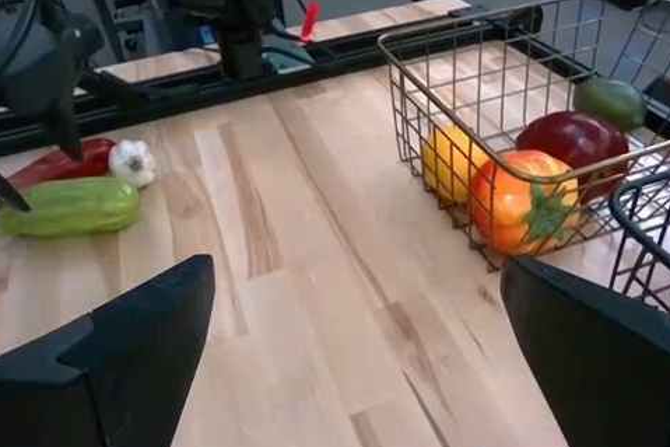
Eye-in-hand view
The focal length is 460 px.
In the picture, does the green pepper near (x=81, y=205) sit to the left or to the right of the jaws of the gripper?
left

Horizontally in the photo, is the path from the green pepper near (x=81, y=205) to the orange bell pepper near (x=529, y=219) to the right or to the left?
right

